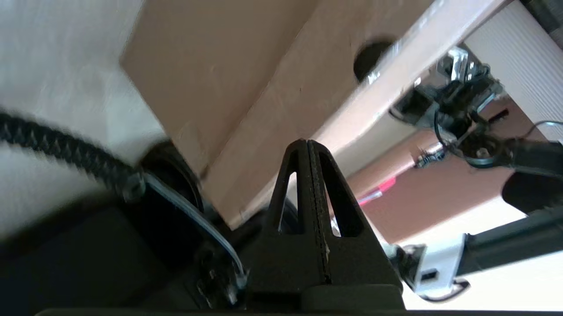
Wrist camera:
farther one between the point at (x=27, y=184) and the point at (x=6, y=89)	The point at (x=27, y=184)
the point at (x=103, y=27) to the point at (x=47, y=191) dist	236 mm
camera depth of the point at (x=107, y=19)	218 mm
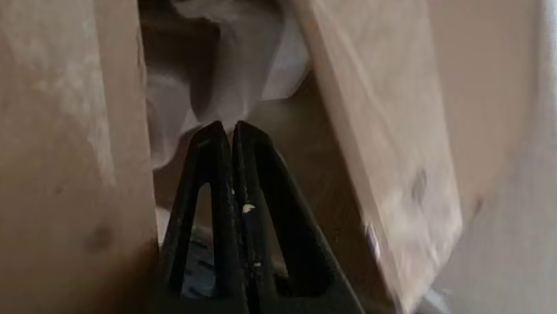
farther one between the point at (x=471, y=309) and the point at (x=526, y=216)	The point at (x=471, y=309)
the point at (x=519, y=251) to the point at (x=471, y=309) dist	109 mm
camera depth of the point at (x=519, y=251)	359 mm
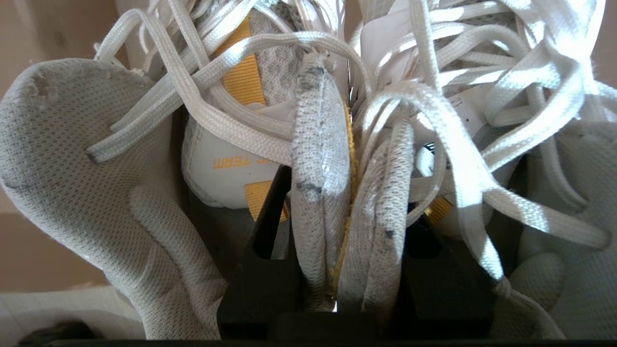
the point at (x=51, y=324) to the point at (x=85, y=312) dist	65 mm
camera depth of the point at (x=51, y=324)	513 mm
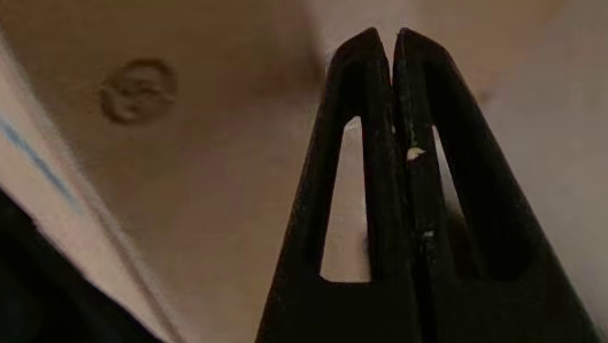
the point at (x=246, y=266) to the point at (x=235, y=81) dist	40 mm
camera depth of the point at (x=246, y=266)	146 mm
